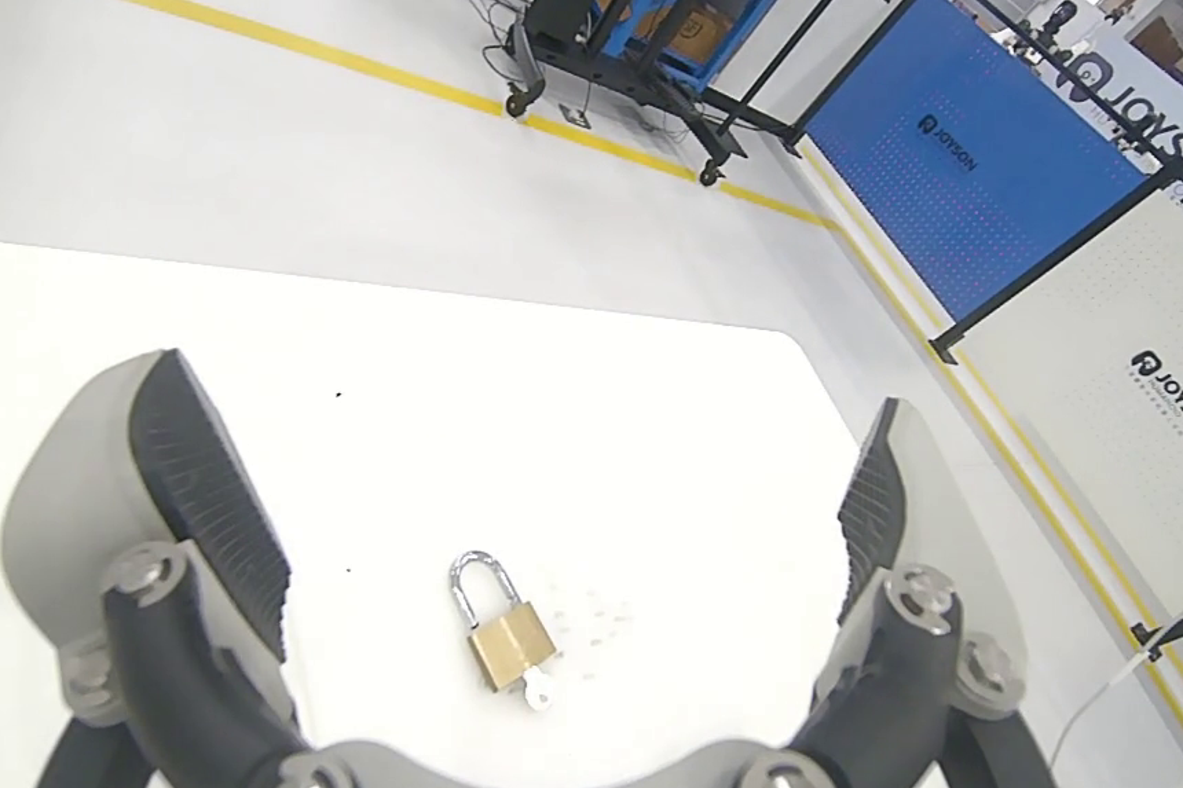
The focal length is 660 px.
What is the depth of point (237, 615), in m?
0.087
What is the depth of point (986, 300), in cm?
295.8
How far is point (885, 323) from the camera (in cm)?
298.4
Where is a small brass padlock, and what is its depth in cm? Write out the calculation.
Location: (512, 644)
Edges: (466, 553), (544, 708)
Span in the image = sqrt((544 - 466)**2 + (708 - 553)**2) = 174 px
Actual span ~ 9.7 cm
Distance from the camera = focal length * actual span / span in the image = 660 * 9.7 / 174 = 36.8 cm
